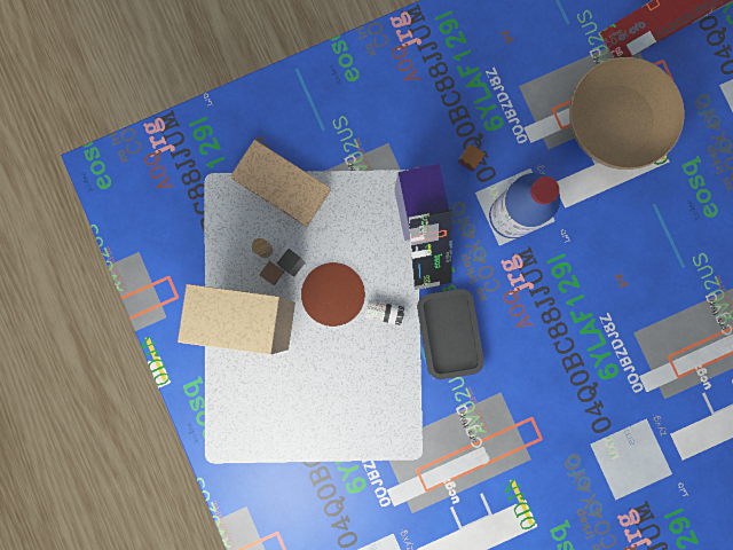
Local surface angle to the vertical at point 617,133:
90 degrees
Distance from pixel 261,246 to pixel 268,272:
1.8 inches
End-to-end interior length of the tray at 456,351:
4.0 inches
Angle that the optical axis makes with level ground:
86 degrees
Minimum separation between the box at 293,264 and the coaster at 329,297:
0.5 inches
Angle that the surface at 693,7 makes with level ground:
14 degrees
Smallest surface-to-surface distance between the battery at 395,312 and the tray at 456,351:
0.7 inches
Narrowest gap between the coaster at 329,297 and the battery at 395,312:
0.2 inches
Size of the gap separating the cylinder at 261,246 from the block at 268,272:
0.3 inches
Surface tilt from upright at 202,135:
90 degrees
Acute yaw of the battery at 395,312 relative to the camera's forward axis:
79 degrees
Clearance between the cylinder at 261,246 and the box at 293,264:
1.0 inches
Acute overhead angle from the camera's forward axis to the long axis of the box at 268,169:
58 degrees
